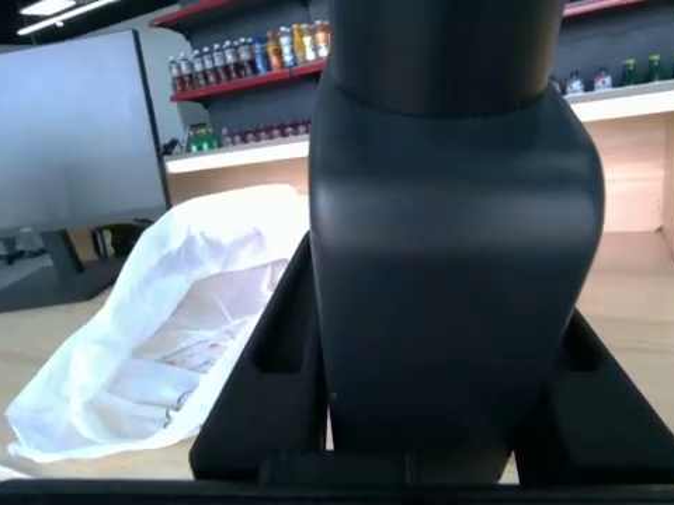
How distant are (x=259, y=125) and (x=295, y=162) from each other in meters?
1.796

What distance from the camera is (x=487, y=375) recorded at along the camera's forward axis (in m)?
0.070

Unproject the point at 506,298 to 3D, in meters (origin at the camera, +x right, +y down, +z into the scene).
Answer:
(0.022, 0.006, 0.059)

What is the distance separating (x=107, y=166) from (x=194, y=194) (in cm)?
14.4

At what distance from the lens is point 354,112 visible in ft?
0.189

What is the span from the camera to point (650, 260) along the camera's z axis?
1.593ft

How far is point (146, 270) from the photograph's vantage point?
575 millimetres

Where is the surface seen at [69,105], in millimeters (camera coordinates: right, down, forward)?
(-411, -228, 761)

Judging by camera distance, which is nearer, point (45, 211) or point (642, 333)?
point (642, 333)

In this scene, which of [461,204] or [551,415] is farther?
[551,415]

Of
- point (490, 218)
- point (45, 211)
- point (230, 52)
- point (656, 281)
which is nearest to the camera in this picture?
point (490, 218)

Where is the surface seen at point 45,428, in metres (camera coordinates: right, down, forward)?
(-0.235, 0.143, 0.401)

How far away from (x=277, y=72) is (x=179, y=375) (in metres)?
1.929

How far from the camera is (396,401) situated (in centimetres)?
7.6

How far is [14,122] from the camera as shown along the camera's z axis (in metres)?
0.779

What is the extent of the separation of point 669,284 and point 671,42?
168.6cm

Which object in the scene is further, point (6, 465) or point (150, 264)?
point (150, 264)

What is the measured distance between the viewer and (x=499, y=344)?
0.213 feet

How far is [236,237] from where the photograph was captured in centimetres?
61.9

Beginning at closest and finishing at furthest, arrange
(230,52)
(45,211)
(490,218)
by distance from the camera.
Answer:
(490,218), (45,211), (230,52)

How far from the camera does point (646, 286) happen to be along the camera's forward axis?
17.27 inches

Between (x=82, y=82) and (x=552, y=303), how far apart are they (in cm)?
84.5

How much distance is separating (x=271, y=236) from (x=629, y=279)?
1.341 ft
